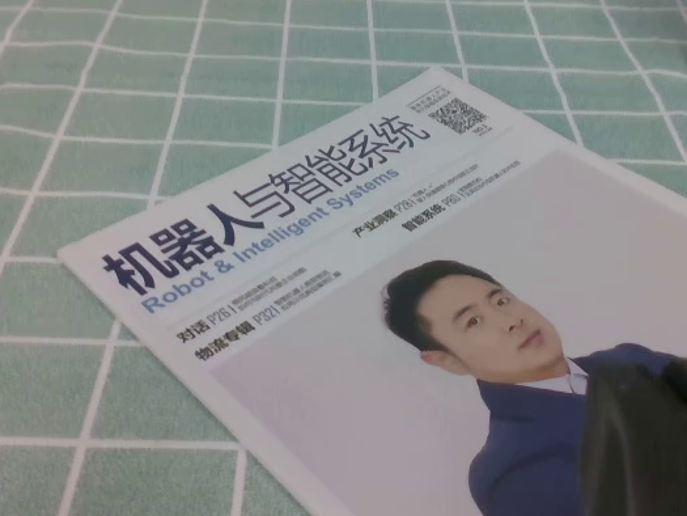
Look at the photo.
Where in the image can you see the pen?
not in this picture
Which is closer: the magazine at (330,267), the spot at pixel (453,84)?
the magazine at (330,267)
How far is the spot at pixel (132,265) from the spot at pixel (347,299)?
82 millimetres
